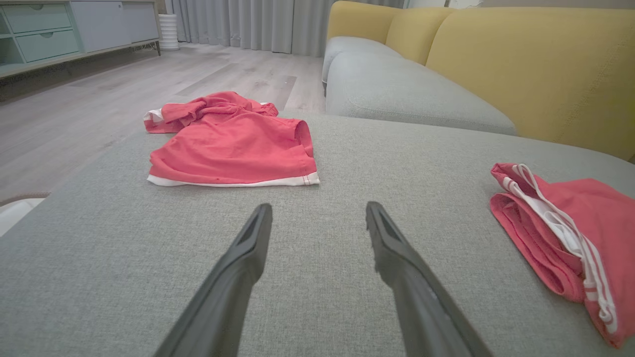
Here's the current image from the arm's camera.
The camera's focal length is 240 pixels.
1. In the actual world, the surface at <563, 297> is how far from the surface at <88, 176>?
~50.4 cm
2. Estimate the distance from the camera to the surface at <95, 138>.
~104.9 cm
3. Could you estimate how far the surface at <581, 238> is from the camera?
~20.1 cm
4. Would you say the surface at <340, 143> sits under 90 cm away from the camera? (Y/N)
Y
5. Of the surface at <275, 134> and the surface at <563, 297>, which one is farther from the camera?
the surface at <275, 134>
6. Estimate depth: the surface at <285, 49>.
~351.6 cm
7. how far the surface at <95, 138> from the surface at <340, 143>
~124.9 cm
